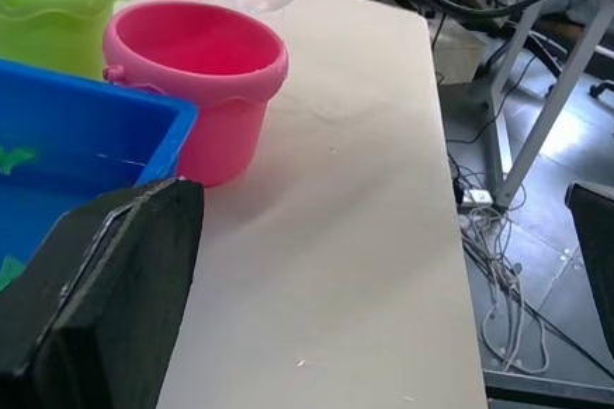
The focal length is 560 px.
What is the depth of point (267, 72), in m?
0.313
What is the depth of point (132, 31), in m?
0.341
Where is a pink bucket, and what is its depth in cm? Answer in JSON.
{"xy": [198, 52], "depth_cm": 38.0}
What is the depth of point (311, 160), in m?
0.418
